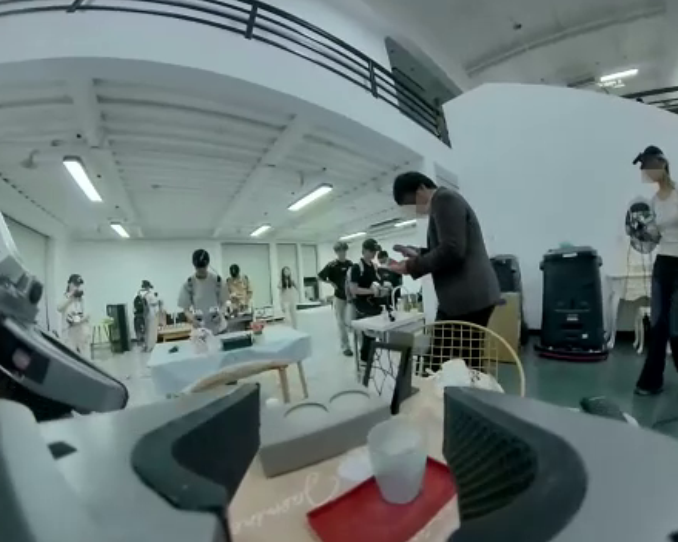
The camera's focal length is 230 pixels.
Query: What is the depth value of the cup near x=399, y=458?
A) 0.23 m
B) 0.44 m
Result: A
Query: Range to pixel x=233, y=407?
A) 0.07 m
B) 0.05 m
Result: A
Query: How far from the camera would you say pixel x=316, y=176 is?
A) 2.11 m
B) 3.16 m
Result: B
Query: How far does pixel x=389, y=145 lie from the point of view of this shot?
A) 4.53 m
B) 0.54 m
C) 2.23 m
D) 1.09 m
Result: C
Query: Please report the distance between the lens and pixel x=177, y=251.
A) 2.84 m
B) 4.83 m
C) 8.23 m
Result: B
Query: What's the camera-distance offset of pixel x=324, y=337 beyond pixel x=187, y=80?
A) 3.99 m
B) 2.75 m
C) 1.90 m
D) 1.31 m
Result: B
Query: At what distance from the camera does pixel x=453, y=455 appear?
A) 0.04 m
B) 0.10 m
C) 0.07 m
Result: C
